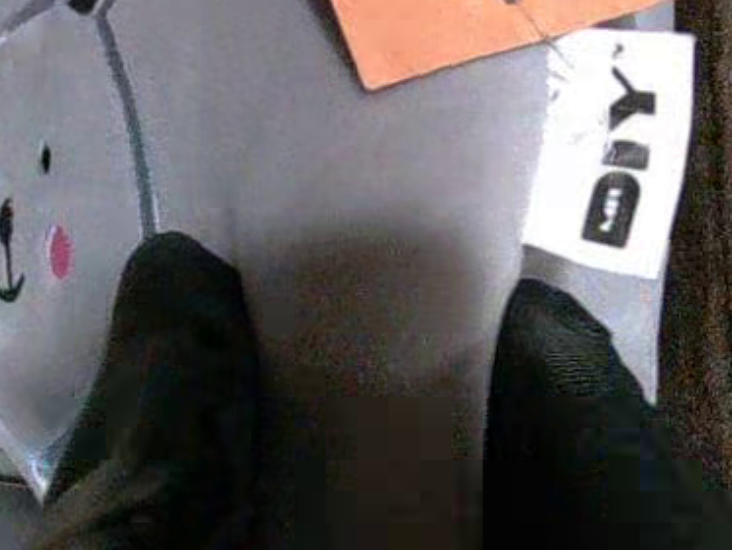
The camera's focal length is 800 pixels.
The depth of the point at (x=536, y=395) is 7.2 cm.
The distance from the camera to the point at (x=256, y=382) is 8.4 cm.
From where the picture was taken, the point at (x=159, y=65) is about 11.0 cm away.
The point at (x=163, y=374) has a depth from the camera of 6.9 cm.
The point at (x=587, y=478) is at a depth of 6.5 cm.
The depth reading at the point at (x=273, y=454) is 8.4 cm.
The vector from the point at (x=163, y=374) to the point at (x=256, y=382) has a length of 1.6 cm.
